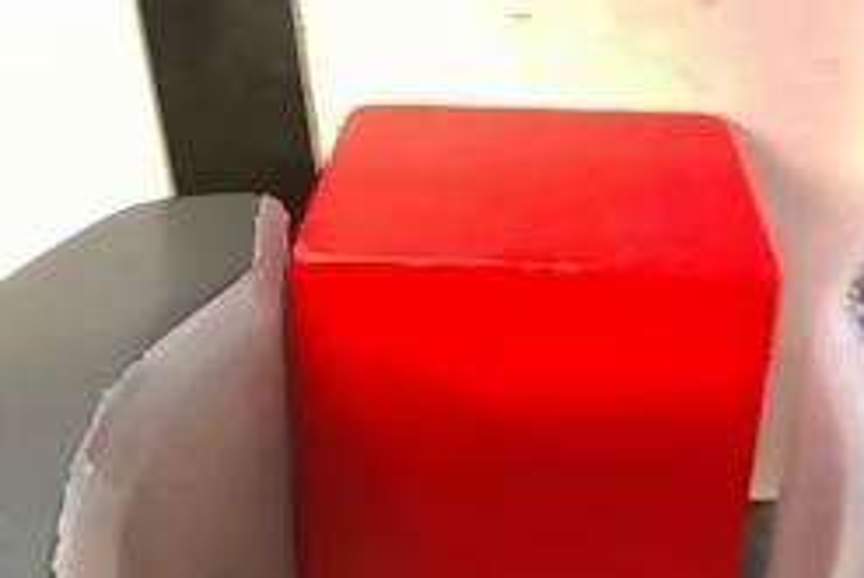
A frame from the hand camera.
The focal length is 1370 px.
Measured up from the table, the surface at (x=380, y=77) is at zero inches.
